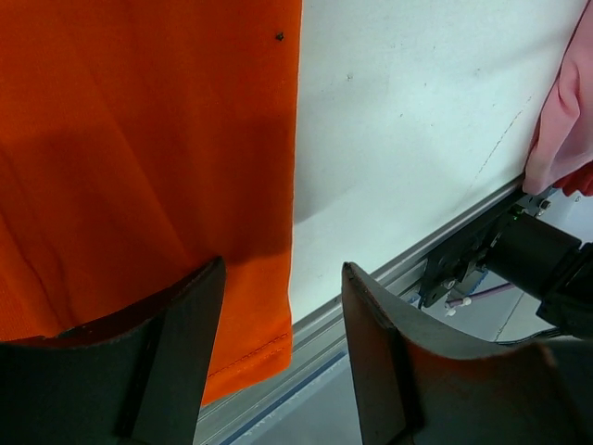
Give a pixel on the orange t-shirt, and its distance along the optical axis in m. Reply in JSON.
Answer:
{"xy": [140, 111], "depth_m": 0.103}

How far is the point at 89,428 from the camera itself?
2.44 inches

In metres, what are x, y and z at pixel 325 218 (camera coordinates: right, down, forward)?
(0.015, -0.003, 0.183)

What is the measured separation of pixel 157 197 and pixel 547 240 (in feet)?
1.069

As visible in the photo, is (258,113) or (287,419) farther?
(287,419)

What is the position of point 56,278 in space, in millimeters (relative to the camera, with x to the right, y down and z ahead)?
(-74, 17, 112)

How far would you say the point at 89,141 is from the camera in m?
0.099

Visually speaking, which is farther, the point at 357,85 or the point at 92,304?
the point at 357,85

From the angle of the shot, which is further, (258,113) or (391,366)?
(258,113)

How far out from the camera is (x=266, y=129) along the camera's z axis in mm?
128

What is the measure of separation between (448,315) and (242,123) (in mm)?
380

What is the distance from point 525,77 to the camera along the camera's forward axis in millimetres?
240

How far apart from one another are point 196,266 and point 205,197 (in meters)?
0.030

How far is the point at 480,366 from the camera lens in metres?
0.043

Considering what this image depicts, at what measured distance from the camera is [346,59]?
0.456 ft

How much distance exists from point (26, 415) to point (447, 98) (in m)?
0.211

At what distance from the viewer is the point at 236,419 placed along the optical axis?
9.23 inches

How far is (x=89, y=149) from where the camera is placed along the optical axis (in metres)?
0.100
